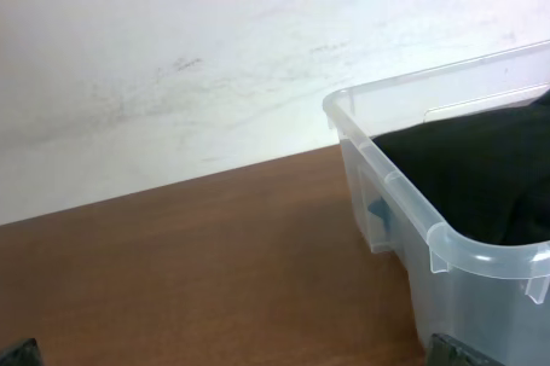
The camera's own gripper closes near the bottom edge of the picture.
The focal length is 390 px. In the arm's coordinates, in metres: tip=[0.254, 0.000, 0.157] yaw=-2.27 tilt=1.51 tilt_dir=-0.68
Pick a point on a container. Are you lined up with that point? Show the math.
Container: at (524, 300)
Spot straight below the gripper: below the picture
Gap right in the picture ~ 0.113 m
Gap up in the picture ~ 0.063 m
Picture right, in the arm's axes = (cos(yaw), sin(yaw)) = (cos(-2.27), sin(-2.27)) = (-0.644, -0.765)
Picture up, in the arm's axes = (-sin(yaw), cos(yaw)) = (0.765, -0.644)
Move = gap right * picture right + gap up * picture up = 0.113 * (-0.644, -0.765) + 0.063 * (0.765, -0.644) = (-0.025, -0.127) m
New position = tip + move = (0.254, 0.000) + (-0.025, -0.127) = (0.229, -0.127) m
Length of the move = sqrt((-0.025)**2 + (-0.127)**2) = 0.129 m
Lined up (within 0.02 m)? 0.129 >= 0.02, so no
